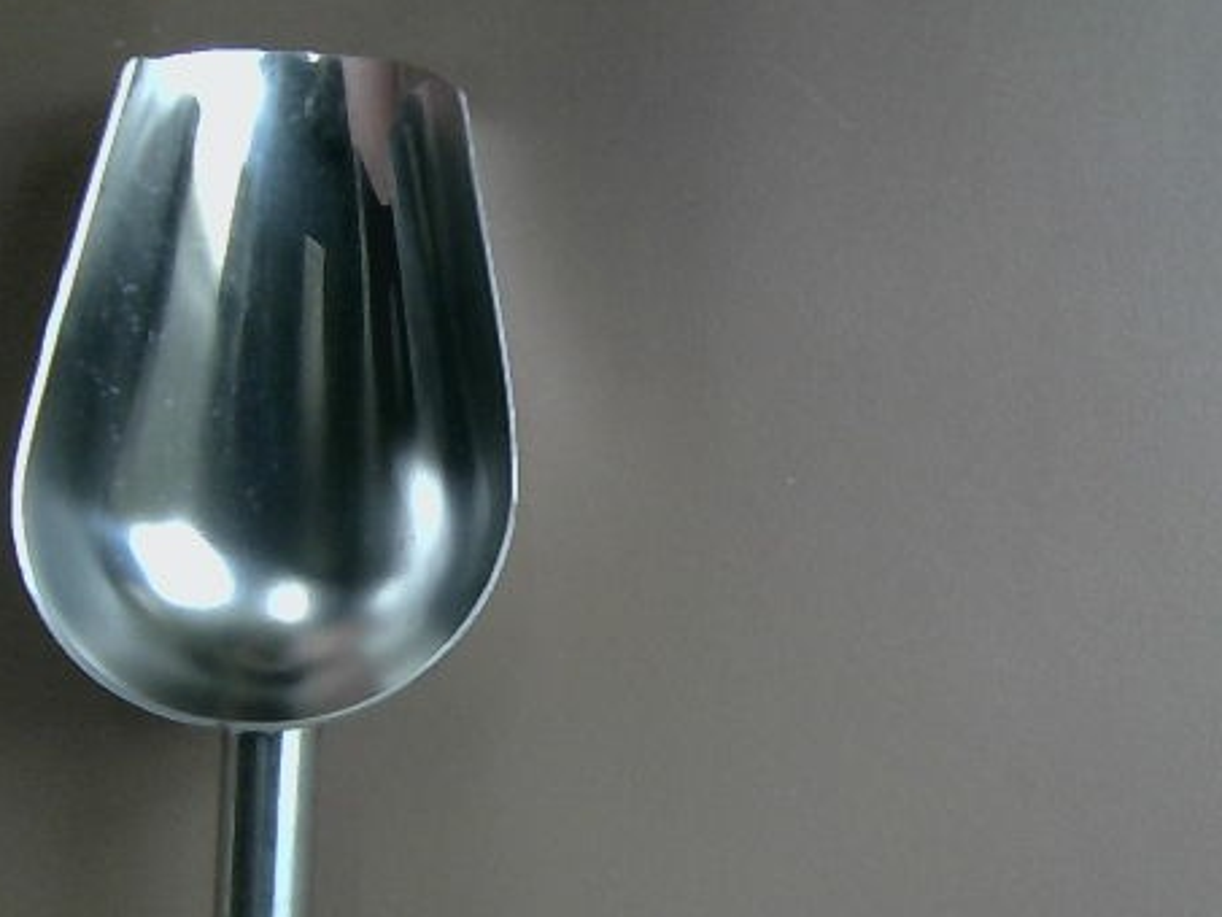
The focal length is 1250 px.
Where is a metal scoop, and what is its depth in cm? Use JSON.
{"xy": [265, 492], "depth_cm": 27.1}
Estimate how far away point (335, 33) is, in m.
0.28
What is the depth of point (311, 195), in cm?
27.2
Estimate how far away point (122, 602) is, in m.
0.25
